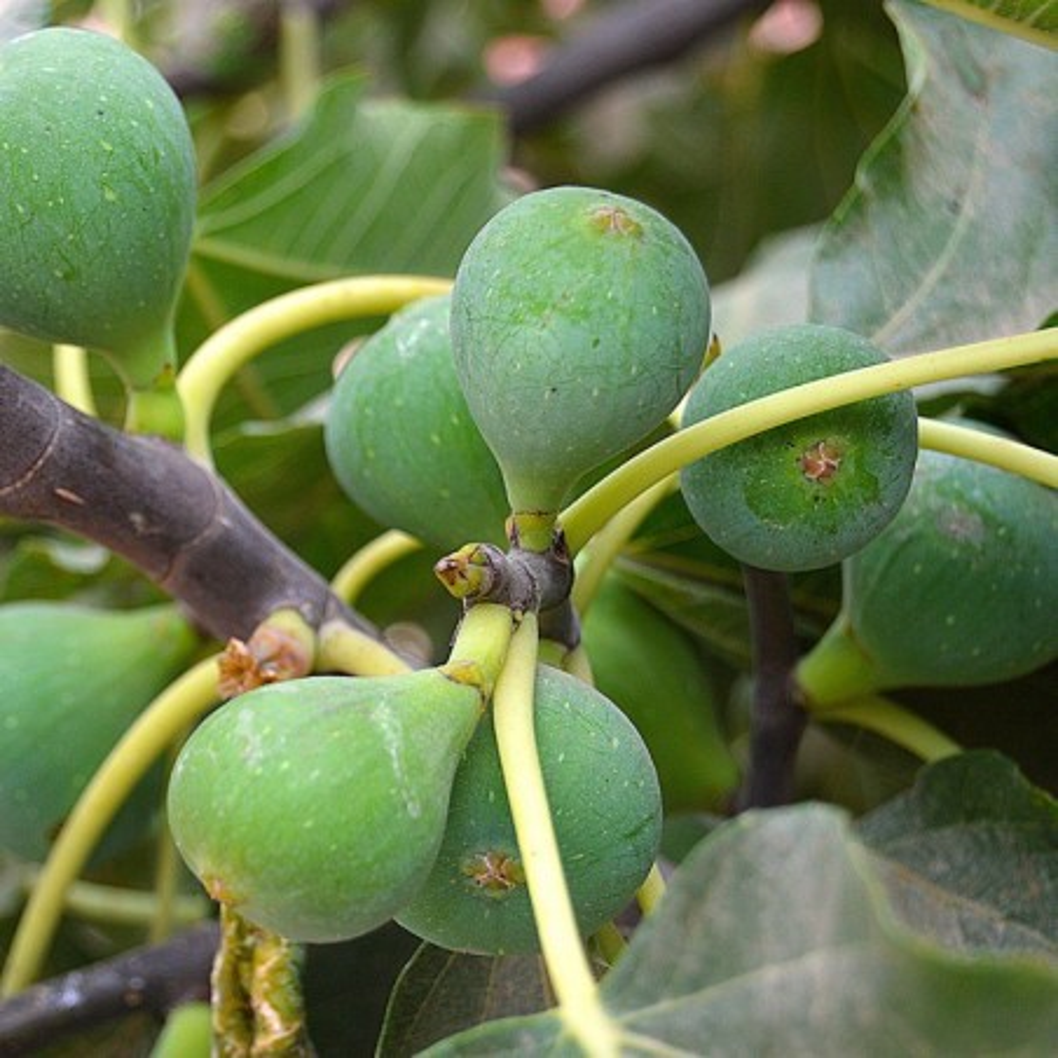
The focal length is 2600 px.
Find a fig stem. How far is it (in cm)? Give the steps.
Pixel: (279, 328)
Edges: (181, 396), (445, 279)
Size in the image = sqrt((445 - 181)**2 + (396 - 279)**2) = 289 px
Actual size ~ 4.7 cm
Distance = focal length * actual size / size in the image = 2600 * 4.7 / 289 = 42.3 cm
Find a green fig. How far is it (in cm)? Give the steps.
Pixel: (574, 333)
Edges: (525, 511), (614, 195)
Size in the image = sqrt((614 - 525)**2 + (511 - 195)**2) = 328 px
Actual size ~ 4.3 cm
Distance = focal length * actual size / size in the image = 2600 * 4.3 / 328 = 34.1 cm
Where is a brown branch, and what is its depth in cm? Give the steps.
Pixel: (771, 694)
Edges: (771, 572), (773, 806)
Size in the image = sqrt((773 - 771)**2 + (806 - 572)**2) = 234 px
Actual size ~ 4.0 cm
Distance = focal length * actual size / size in the image = 2600 * 4.0 / 234 = 44.4 cm
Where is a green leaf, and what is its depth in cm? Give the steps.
Pixel: (338, 225)
Edges: (183, 352), (469, 108)
Size in the image = sqrt((469 - 183)**2 + (352 - 108)**2) = 376 px
Actual size ~ 8.2 cm
Distance = focal length * actual size / size in the image = 2600 * 8.2 / 376 = 56.7 cm
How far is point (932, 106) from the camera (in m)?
0.46
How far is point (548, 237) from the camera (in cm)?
34.3
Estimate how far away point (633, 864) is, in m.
0.34
